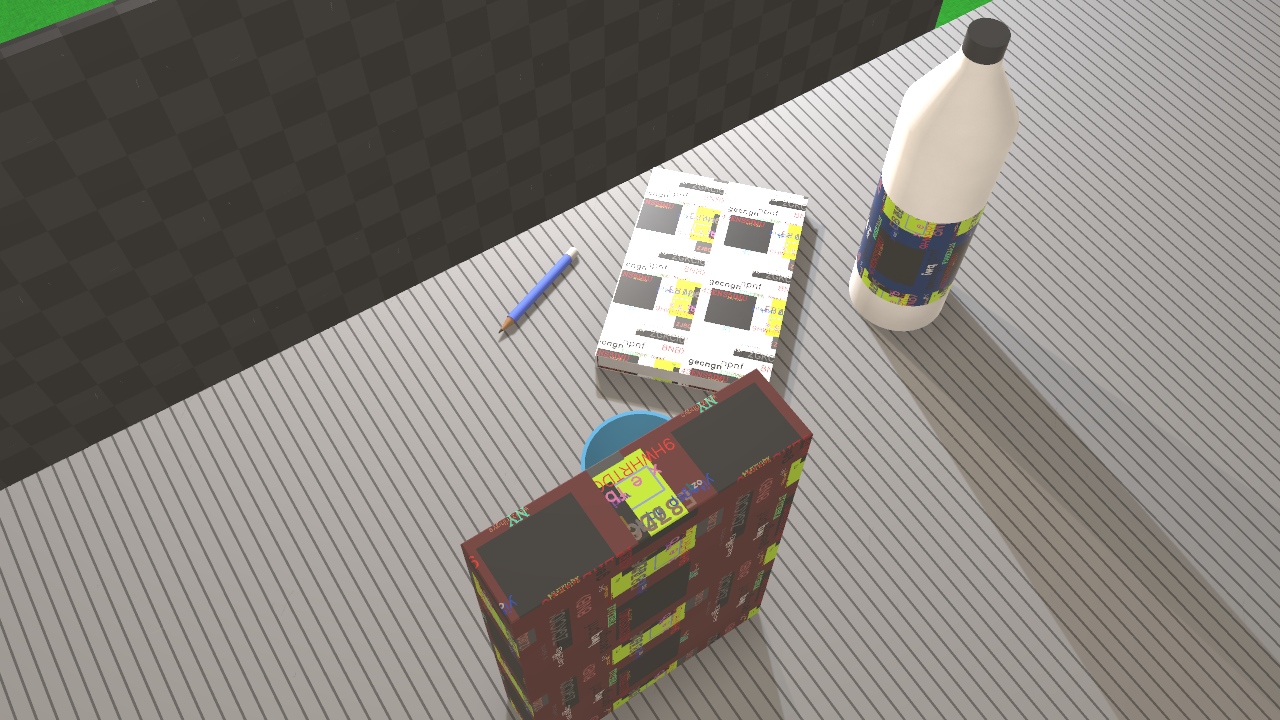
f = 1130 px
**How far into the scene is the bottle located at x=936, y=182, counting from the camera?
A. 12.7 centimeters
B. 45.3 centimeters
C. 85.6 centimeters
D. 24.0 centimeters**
C

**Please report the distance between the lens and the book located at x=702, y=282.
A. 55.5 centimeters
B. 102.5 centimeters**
B

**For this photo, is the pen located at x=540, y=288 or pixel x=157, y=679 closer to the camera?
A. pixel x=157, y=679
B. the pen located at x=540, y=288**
A

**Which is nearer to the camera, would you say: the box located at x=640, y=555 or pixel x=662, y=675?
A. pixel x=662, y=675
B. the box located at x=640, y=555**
B

